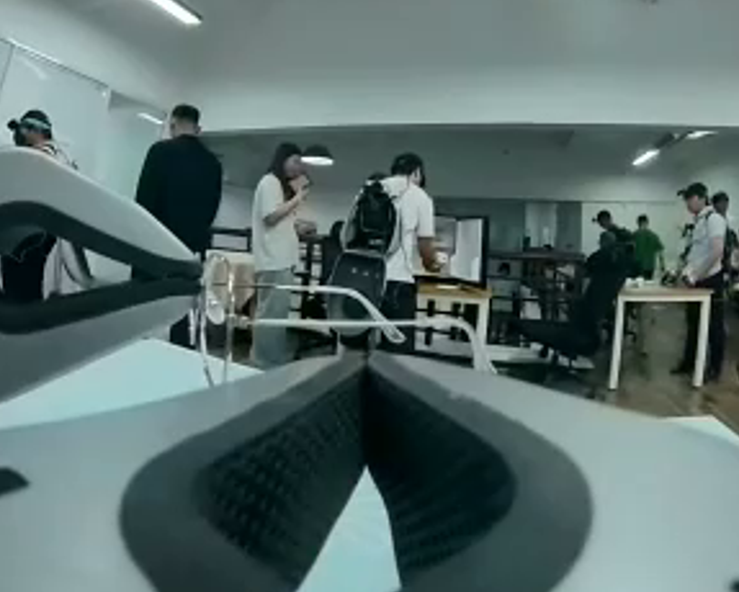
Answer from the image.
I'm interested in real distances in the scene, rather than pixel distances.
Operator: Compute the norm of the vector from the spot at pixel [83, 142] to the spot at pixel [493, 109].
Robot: 4.32 meters
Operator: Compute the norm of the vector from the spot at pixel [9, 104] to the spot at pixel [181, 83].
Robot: 2.21 meters
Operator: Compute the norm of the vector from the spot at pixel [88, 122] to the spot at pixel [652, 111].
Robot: 5.71 meters
